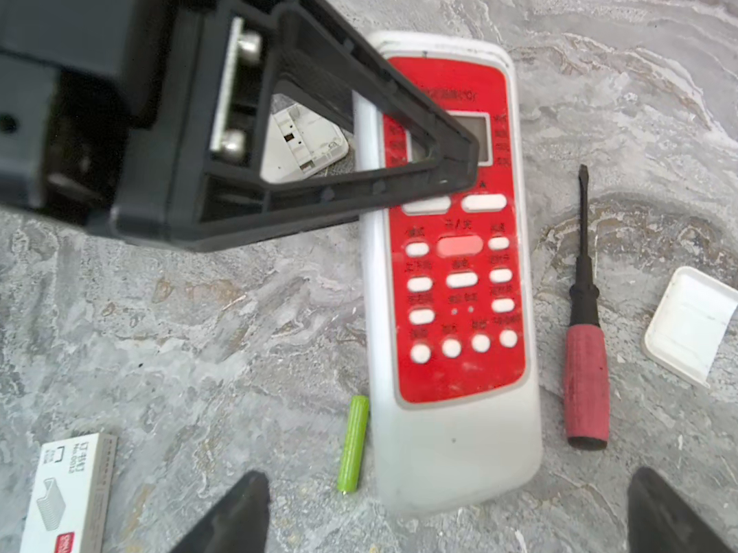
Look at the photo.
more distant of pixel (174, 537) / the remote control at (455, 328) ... Pixel (174, 537).
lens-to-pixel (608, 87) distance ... 29.9 cm.
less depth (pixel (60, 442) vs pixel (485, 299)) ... Pixel (485, 299).
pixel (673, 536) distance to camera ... 7.2 cm.
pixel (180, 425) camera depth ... 28.2 cm.
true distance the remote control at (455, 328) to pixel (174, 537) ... 20.3 cm.
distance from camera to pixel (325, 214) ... 11.1 cm.
